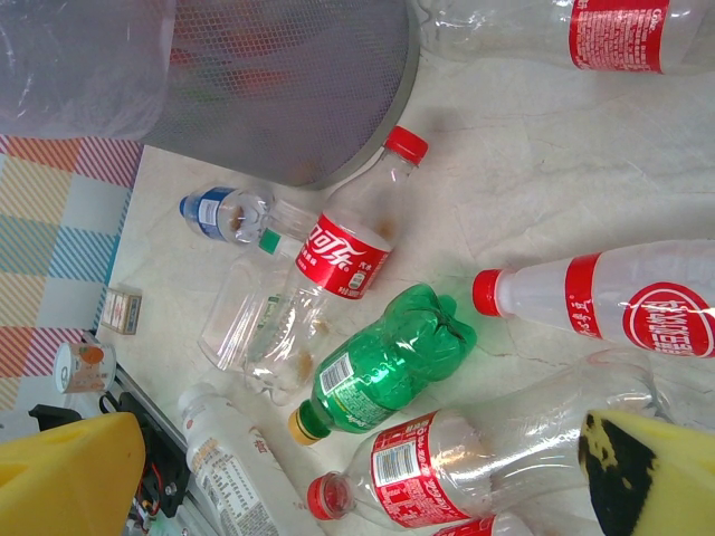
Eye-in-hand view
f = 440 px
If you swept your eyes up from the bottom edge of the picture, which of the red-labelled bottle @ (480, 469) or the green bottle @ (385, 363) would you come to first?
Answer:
The red-labelled bottle.
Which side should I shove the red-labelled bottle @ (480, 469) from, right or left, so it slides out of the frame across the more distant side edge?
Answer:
Right.
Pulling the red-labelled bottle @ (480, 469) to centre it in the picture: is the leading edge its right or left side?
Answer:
Left.
